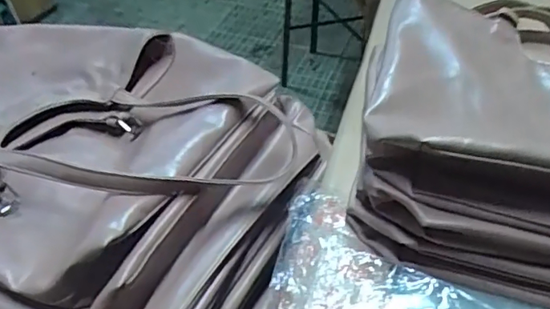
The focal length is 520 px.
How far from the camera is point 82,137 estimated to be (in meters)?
0.646

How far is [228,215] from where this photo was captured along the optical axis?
54.1 centimetres

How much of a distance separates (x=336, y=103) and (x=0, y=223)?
1.761 meters

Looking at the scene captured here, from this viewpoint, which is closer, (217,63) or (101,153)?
(101,153)

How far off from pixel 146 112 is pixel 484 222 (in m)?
0.410

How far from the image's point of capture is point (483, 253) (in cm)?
38.6

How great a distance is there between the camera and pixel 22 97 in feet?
2.230

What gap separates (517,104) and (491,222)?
173 millimetres

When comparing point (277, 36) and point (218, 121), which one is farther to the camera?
point (277, 36)

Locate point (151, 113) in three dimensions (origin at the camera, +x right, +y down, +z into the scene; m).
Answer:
(-0.137, -0.045, 0.632)

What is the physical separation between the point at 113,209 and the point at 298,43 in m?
2.061

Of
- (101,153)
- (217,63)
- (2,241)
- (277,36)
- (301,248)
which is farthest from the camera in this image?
(277,36)

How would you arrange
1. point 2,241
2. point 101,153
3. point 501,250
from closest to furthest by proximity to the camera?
point 501,250 < point 2,241 < point 101,153

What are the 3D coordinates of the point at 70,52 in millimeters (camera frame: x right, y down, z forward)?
(-256, -128, 726)

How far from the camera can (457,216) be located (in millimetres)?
382

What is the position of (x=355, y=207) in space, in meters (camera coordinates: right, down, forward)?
(0.075, 0.049, 0.466)

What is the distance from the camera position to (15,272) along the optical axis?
47.5 cm

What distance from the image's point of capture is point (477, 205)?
38.1cm

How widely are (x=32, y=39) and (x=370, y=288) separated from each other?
58.3 centimetres

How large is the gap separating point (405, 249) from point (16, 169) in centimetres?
35.8

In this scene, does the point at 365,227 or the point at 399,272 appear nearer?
the point at 399,272

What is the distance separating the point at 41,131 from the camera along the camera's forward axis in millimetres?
645

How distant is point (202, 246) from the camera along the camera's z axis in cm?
52.0
